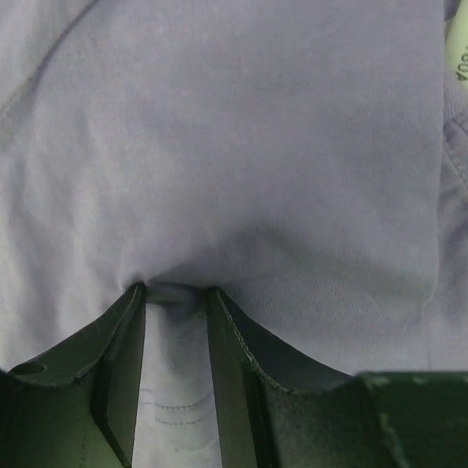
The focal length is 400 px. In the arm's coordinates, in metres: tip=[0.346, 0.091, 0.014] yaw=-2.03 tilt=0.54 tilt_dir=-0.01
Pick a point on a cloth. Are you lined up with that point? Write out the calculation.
Cloth: pixel (54, 153)
Going straight down, the gripper lands at: (179, 286)
Gap right in the image ≈ -0.049 m
Gap up in the image ≈ 0.049 m
Image right, in the arm's axes = (cos(yaw), sin(yaw)) = (cos(-2.03), sin(-2.03)) = (-0.443, -0.896)
Image up, in the arm's axes = (-sin(yaw), cos(yaw)) = (0.896, -0.443)
Move = gap right × image right + gap up × image up = -0.049 × (-0.443, -0.896) + 0.049 × (0.896, -0.443) = (0.066, 0.022) m
Target = tip + move = (0.346, 0.091) + (0.066, 0.022) = (0.412, 0.113) m
Length of the move = √(0.066² + 0.022²) = 0.070 m
Lined up (within 0.02 m)? 0.070 ≥ 0.02, so no
